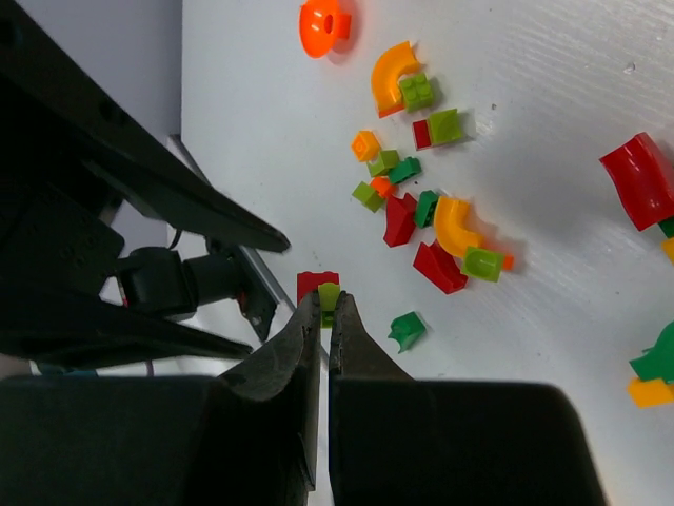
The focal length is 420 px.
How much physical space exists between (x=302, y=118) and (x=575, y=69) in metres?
0.234

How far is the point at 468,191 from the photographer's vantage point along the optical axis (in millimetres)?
242

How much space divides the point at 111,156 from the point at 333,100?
0.213 m

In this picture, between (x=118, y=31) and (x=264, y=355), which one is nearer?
(x=264, y=355)

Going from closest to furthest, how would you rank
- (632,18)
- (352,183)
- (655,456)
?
1. (632,18)
2. (655,456)
3. (352,183)

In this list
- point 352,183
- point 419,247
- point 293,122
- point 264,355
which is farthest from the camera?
point 293,122

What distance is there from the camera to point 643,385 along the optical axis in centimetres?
17.2

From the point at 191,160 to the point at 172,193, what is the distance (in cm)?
52.6

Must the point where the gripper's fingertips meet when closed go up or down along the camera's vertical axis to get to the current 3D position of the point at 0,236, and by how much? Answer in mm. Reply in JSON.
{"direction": "up", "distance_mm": 23}

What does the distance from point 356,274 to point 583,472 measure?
31.9 cm

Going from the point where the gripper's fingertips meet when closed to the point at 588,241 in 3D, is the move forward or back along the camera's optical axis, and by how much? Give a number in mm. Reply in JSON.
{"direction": "forward", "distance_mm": 44}

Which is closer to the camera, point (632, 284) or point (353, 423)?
point (353, 423)

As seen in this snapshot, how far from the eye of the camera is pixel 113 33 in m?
0.560

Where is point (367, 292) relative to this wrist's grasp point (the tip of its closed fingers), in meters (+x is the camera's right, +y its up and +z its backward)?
(0.023, -0.016, -0.192)

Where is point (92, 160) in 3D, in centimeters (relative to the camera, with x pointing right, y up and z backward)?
(-9.4, 3.3, -15.1)

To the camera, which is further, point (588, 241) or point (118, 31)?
point (118, 31)

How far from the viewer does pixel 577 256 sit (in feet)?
0.651

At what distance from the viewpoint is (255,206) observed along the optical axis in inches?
19.11

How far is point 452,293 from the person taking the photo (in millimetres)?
268

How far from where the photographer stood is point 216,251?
574mm

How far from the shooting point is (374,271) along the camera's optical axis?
32.8cm

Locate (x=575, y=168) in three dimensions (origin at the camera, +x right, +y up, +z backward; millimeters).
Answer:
(107, 38, -191)

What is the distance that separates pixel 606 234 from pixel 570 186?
0.027 metres

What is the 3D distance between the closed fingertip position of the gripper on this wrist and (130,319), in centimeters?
6.7

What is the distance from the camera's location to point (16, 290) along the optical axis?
120 millimetres

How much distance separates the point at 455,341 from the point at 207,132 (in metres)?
0.446

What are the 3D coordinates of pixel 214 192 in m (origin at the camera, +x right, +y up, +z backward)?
(-0.050, 0.022, -0.159)
